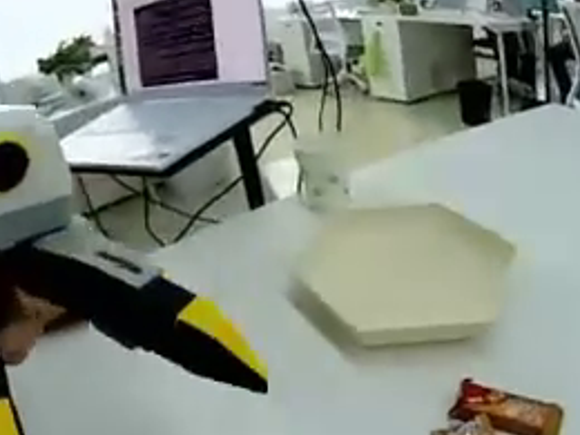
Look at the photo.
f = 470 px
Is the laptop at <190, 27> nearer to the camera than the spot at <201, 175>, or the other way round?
The laptop at <190, 27>.
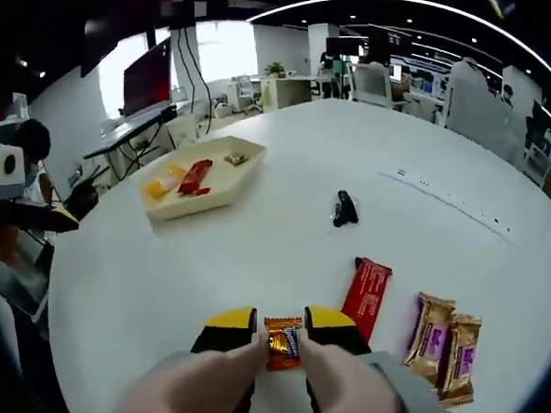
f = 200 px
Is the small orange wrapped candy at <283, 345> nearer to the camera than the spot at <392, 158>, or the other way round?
The small orange wrapped candy at <283, 345>.
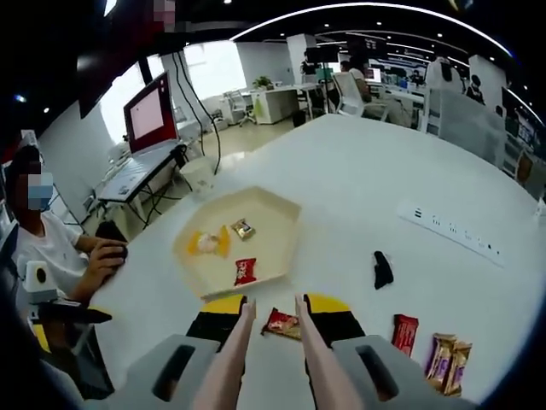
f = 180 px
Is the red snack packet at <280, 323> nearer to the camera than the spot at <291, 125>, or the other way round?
The red snack packet at <280, 323>.
